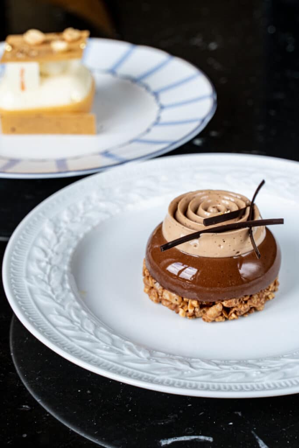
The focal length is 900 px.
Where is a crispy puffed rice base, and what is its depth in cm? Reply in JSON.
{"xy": [207, 306], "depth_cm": 48.4}
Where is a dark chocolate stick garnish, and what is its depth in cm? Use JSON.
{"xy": [221, 230], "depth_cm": 47.3}
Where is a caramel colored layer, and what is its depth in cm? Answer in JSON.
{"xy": [212, 271], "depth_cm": 47.6}
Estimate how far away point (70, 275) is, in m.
0.519
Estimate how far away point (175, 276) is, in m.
0.482
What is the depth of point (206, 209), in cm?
49.7
